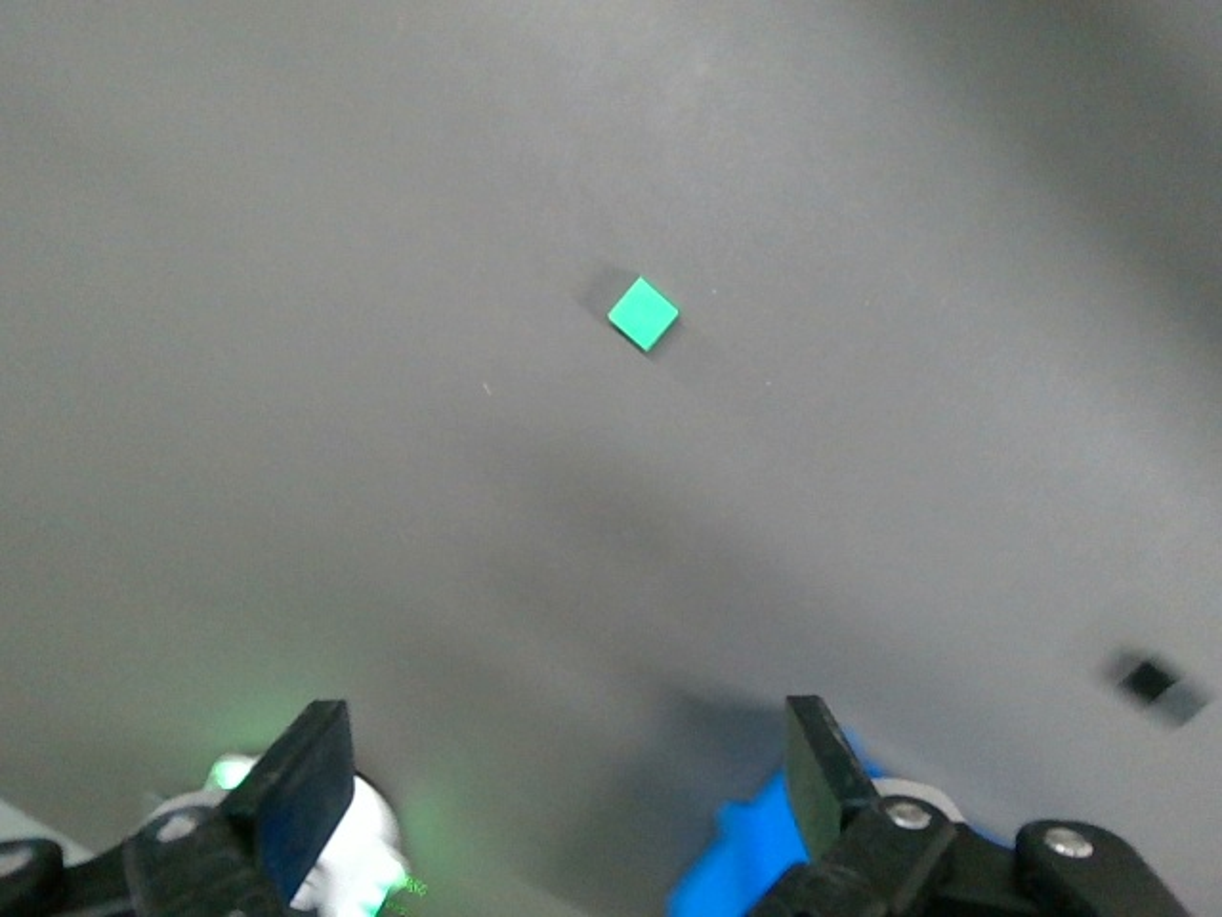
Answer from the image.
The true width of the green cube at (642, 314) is 4 cm.
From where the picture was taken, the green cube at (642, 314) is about 54 cm away.
